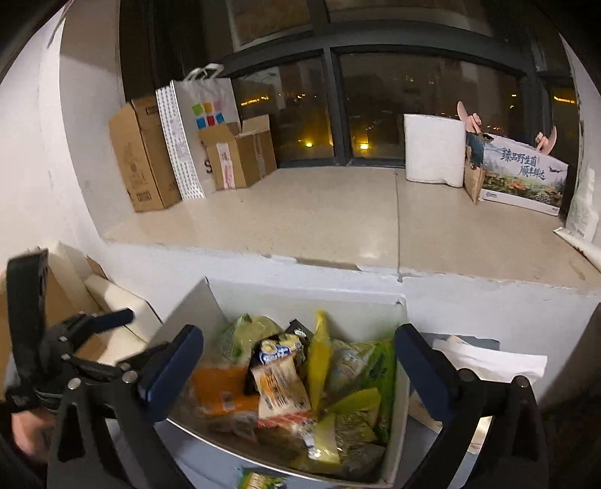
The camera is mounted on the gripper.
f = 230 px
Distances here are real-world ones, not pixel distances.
Any idea how far the spot at pixel (219, 389) is from the spot at pixel (153, 380)? Round it. Spell it out.
Twenty centimetres.
Any idea how far the spot at pixel (348, 233) is from the spot at pixel (201, 272)? Round it. Spell it out.
Twenty-nine centimetres.
Any idea how far the spot at pixel (376, 208) is from the spot at pixel (318, 232)? Round it. Spell it out.
Fourteen centimetres.
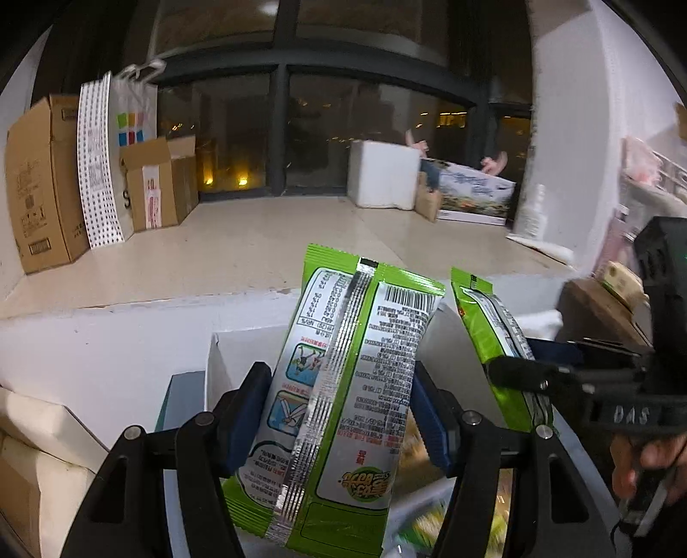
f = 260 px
Any idea how far the spot at pixel (509, 198) is from the spot at pixel (501, 293)? Round it. Spell it out.
Forty-seven centimetres.
Any idea how far the spot at pixel (472, 419) is from the spot at pixel (324, 75)? Round it. Spell it out.
Eighty-nine centimetres.
Any idea how far the spot at pixel (152, 142) is from the spot at pixel (224, 407)? Round it. Spell it out.
Fifty-nine centimetres.
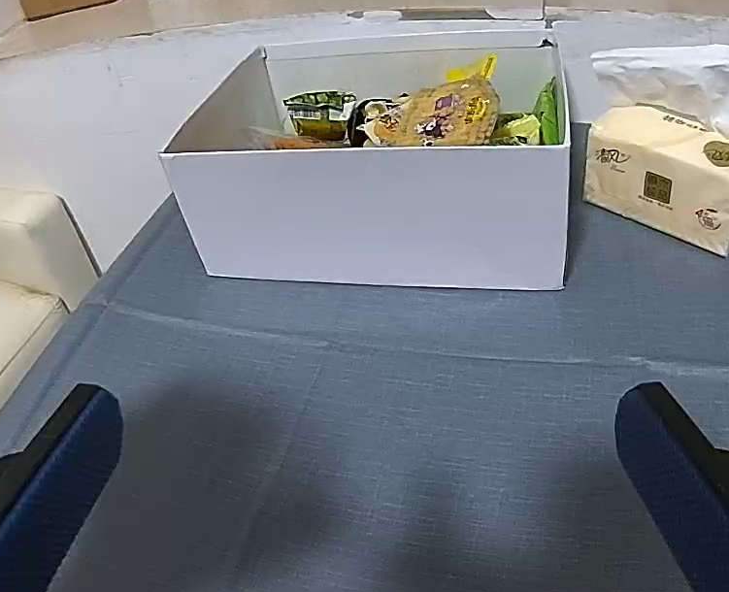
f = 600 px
Any idea how far the spot at pixel (296, 462) is from the spot at pixel (107, 544)? Round it. Spell it out.
Thirteen centimetres.
Any idea how far the spot at pixel (639, 534) is from the spot at pixel (413, 534)? Round it. Spell it out.
Twelve centimetres.
Any idea how far the spot at pixel (319, 451) is from the spot at pixel (215, 364)? Round it. Spell it out.
Eleven centimetres.
